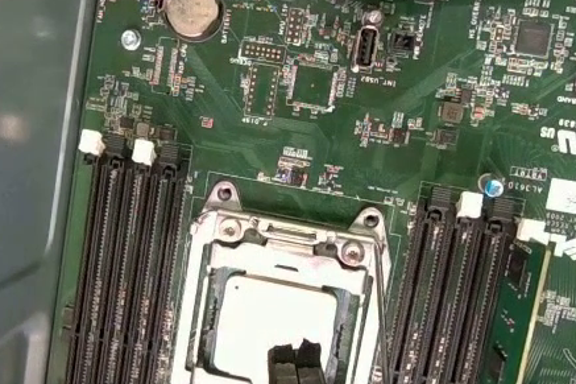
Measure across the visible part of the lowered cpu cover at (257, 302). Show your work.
Actual span ≈ 7.7 cm
Endpoints: (184, 293), (385, 320)
Apparent span = √((385 − 184)² + (320 − 293)²) = 203 px
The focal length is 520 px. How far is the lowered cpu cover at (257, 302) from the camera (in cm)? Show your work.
Distance from the camera = focal length × actual span / apparent span = 520 × 7.7 / 203 = 19.7 cm
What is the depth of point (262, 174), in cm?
19.9
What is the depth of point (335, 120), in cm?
19.4
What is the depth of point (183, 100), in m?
0.202
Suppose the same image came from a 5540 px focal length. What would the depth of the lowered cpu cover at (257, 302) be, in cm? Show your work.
Distance from the camera = focal length × actual span / apparent span = 5540 × 7.7 / 203 = 210.1 cm
